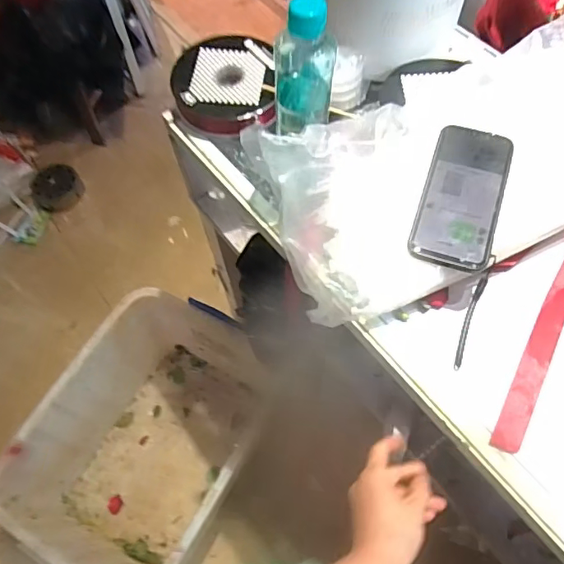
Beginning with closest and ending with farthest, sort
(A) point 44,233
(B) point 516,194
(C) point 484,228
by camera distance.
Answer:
(C) point 484,228, (B) point 516,194, (A) point 44,233

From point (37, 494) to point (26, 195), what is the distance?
90.9cm

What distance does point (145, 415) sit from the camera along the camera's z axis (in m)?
1.28

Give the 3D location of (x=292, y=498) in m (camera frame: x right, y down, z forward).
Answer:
(0.023, 0.490, 1.183)

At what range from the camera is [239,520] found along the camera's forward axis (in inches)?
47.40

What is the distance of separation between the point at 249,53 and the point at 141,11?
1.40 m

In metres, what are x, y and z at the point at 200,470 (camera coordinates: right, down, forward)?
(-0.191, 0.440, 1.220)

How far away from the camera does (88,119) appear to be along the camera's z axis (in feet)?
5.76

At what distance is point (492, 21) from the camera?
0.87 metres

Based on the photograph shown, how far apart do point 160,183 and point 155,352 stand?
1.884 feet

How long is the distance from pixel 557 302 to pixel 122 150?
1.51 meters

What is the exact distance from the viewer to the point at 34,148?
174.7 cm

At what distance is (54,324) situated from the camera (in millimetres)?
1408

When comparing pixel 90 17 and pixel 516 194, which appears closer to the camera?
pixel 516 194

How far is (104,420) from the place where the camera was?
1.23m

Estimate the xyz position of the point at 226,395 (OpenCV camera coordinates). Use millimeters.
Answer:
(-141, 289, 1326)

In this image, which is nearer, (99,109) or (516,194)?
(516,194)

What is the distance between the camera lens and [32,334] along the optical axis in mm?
1404

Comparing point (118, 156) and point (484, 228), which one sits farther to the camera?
point (118, 156)

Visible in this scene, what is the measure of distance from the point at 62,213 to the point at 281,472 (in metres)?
1.01

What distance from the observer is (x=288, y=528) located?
117.0 centimetres

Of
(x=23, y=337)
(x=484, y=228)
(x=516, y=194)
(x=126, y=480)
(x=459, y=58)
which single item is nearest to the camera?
(x=484, y=228)

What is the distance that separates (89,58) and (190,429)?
1148 mm
